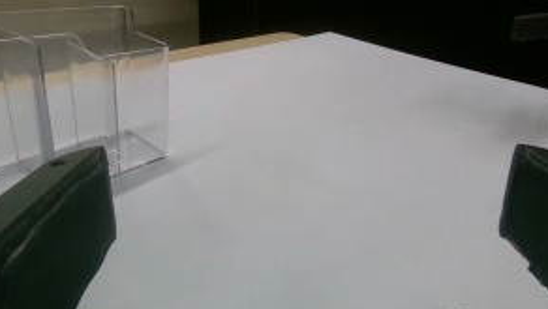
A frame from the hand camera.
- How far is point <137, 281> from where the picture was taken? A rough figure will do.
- 21 cm
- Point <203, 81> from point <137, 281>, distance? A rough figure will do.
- 29 cm
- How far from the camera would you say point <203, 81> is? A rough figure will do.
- 46 cm
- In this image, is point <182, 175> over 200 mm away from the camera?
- yes
